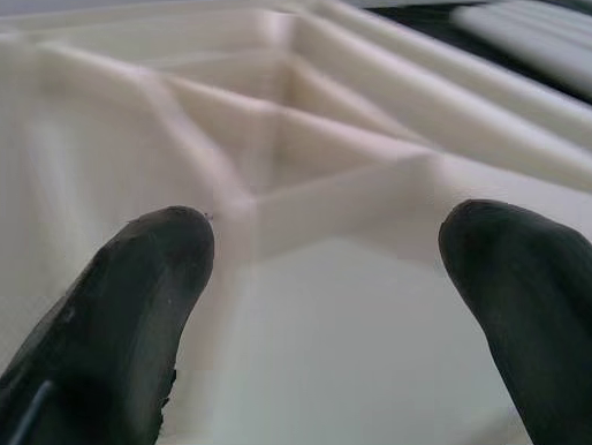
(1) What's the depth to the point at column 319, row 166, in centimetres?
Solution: 24.7 centimetres
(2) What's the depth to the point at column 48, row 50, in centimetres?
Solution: 32.6 centimetres
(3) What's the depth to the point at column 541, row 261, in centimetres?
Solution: 7.0 centimetres
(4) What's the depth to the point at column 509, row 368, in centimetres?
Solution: 7.7 centimetres
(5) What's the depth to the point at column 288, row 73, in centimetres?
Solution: 32.9 centimetres
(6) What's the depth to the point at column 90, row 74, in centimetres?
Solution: 30.7 centimetres
